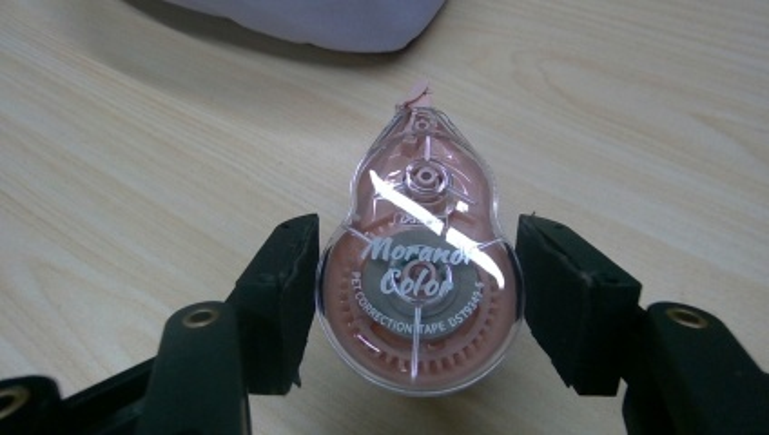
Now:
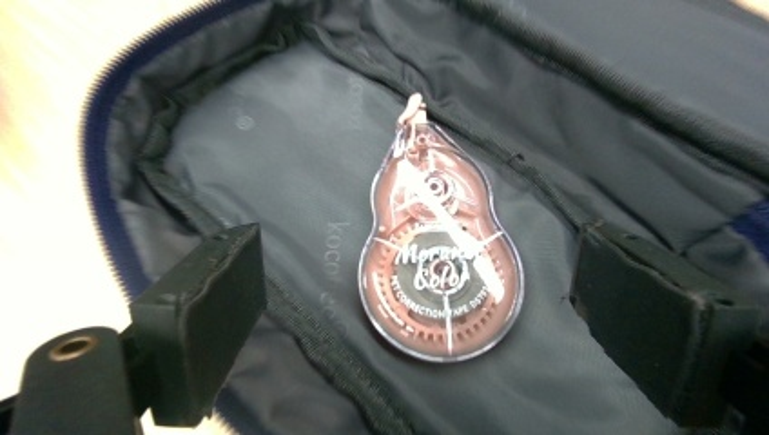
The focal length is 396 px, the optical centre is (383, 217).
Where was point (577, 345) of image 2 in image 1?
out of view
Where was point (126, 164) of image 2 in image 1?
out of view
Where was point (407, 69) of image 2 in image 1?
out of view
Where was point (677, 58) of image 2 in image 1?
out of view
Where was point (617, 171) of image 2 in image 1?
out of view
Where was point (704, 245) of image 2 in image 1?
out of view
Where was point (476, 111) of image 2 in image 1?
out of view
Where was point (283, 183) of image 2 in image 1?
out of view
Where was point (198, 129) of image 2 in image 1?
out of view
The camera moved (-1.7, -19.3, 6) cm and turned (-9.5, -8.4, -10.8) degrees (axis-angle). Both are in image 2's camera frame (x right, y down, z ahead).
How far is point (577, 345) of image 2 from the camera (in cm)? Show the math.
In image 1: out of view, so can't triangulate
Depth ≈ 12.4 cm
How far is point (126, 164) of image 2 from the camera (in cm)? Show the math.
In image 1: out of view, so can't triangulate
Depth ≈ 13.4 cm
